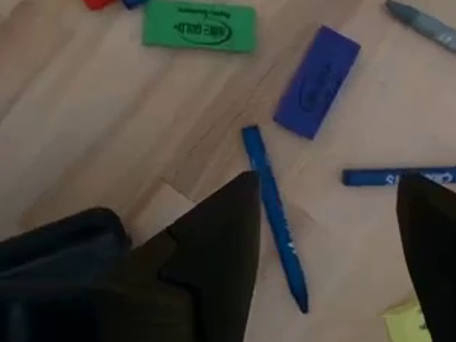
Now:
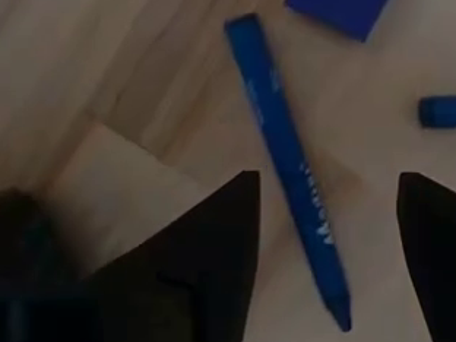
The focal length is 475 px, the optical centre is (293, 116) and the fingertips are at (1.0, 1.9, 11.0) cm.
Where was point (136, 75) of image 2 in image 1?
[189, 158]
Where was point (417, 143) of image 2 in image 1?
[341, 195]
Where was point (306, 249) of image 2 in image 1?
[281, 256]
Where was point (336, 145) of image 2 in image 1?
[298, 196]
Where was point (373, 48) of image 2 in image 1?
[317, 144]
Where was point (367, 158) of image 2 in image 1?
[315, 204]
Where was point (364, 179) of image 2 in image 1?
[314, 217]
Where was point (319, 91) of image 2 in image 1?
[288, 167]
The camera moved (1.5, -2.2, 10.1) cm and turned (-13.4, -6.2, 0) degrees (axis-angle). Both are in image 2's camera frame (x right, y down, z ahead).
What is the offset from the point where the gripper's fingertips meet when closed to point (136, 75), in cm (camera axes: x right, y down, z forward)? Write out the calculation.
Same point in image 1: (189, 158)
Lens distortion: small
Without the rotation = (189, 158) rotated by (13.4, 6.2, 0) degrees = (242, 46)
Parallax in x = 242 − 136 = 106 px
Pixels from centre = 242 − 293 = -51 px
Depth = (focal length × move right − pixels from centre × move ahead) ÷ parallax = (475 × 1.5 − (-51) × 10.1) ÷ 106 = (712.5 − (-515.1)) ÷ 106 = 1227.6 ÷ 106 = 11.6 cm
Right of the camera = (x − centre x) × depth ÷ focal length = (136 − 293) × 11.6 ÷ 475 = -3.8 cm
Down from the camera = (y − centre y) × depth ÷ focal length = (75 − 116) × 11.6 ÷ 475 = -1.0 cm
From the fingertips = (right, down, depth) − fingertips = (-3.8, -1.0, 11.6) − (1.0, 1.9, 11.0) = (-4.8, -2.9, 0.6) cm
Would closing now pinch that exact spot? no
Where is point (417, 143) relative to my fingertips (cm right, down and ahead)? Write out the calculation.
Same point in image 1: (341, 195)
Lens distortion: small
Without the rotation = (341, 195) rotated by (13.4, 6.2, 0) degrees = (393, 83)
Parallax in y = 83 − 143 = -60 px
Pixels from centre = 83 − 116 = -33 px
Depth = (focal length × move down − pixels from centre × move ahead) ÷ parallax = (475 × (-2.2) − (-33) × 10.1) ÷ (-60) = (-1045 − (-333.3)) ÷ (-60) = -711.7 ÷ (-60) = 11.9 cm
Right of the camera = (x − centre x) × depth ÷ focal length = (417 − 293) × 11.9 ÷ 475 = 3.1 cm
Down from the camera = (y − centre y) × depth ÷ focal length = (143 − 116) × 11.9 ÷ 475 = 0.7 cm
From the fingertips = (right, down, depth) − fingertips = (3.1, 0.7, 11.9) − (1.0, 1.9, 11.0) = (2.1, -1.2, 0.9) cm
Would closing now pinch that exact spot? maybe
